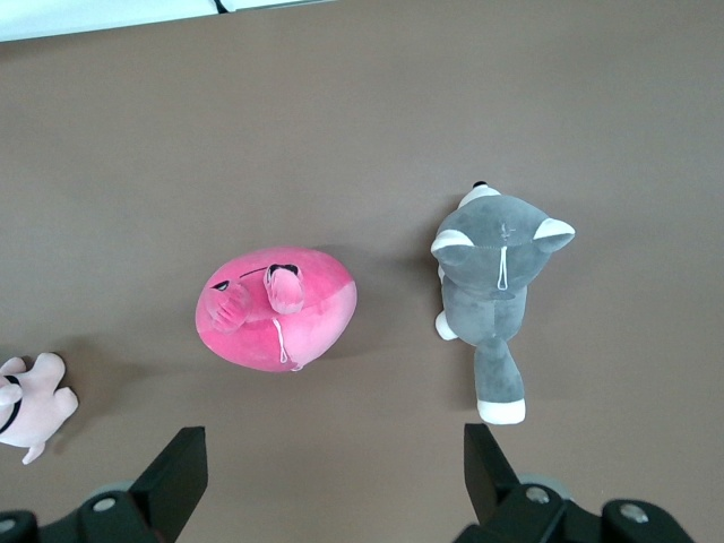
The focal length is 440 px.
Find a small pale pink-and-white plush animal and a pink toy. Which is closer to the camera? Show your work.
Small pale pink-and-white plush animal: at (32, 407), depth ≈ 55.8 cm
Pink toy: at (277, 308), depth ≈ 41.8 cm
Comparison: 41.8 < 55.8
Closer: pink toy
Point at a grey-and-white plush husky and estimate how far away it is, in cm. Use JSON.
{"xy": [499, 289], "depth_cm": 45.2}
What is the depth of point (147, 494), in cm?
11.3
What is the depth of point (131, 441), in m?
0.625
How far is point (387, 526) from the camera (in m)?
0.621
